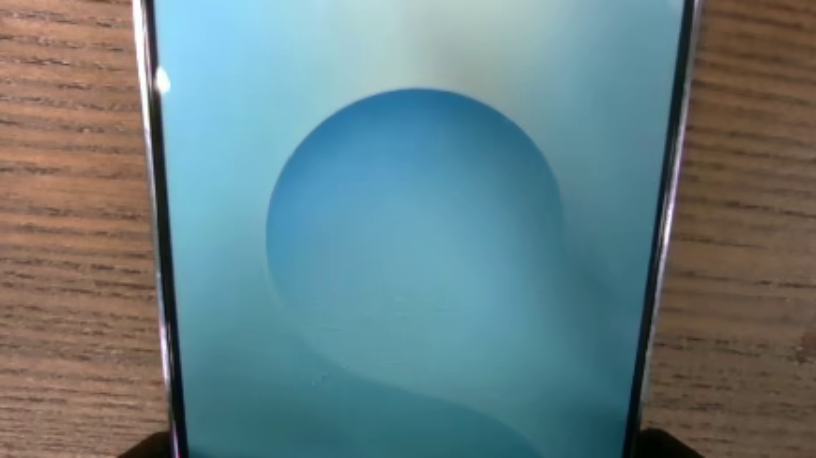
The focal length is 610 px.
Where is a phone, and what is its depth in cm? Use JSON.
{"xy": [416, 64], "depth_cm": 7.3}
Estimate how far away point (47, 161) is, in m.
0.09
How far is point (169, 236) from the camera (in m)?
0.08
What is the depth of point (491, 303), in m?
0.08
